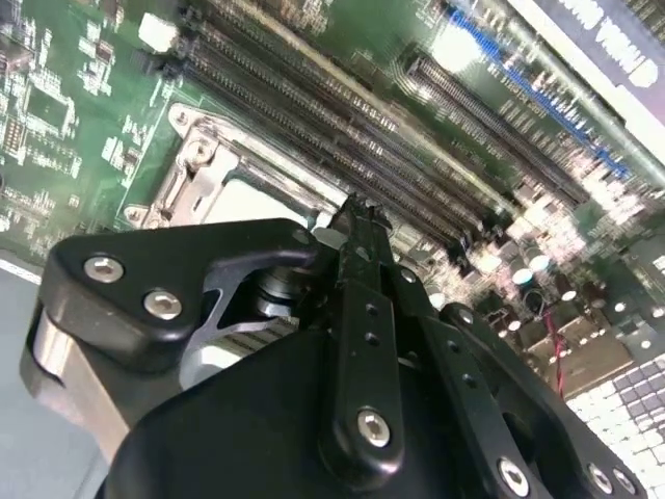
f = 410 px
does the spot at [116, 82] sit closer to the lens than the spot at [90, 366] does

nope

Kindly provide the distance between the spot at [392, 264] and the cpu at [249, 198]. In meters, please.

around 0.072 m

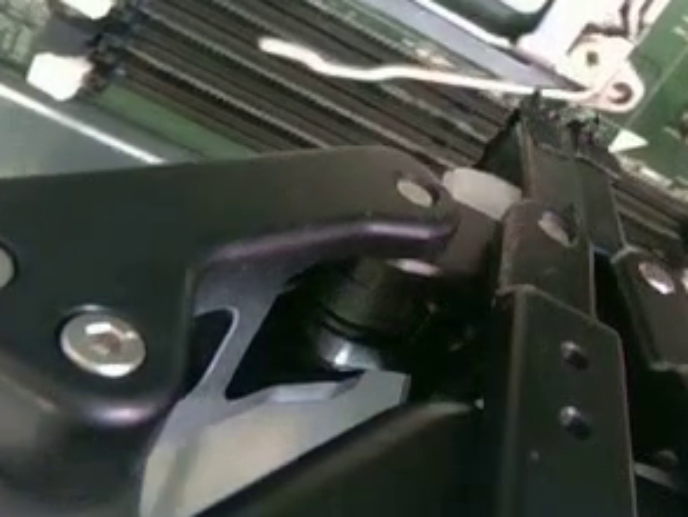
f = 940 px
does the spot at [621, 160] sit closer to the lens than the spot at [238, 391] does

nope

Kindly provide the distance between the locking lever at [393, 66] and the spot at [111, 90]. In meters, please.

around 0.062 m

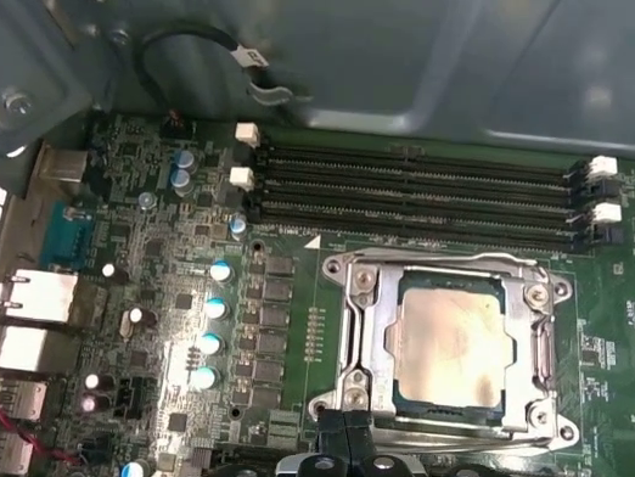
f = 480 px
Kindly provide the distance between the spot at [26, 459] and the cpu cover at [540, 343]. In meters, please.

around 0.192 m

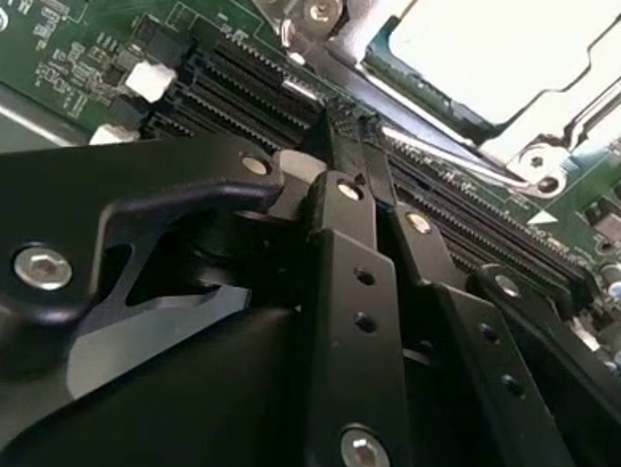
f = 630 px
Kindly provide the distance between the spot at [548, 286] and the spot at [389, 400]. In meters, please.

around 0.141 m

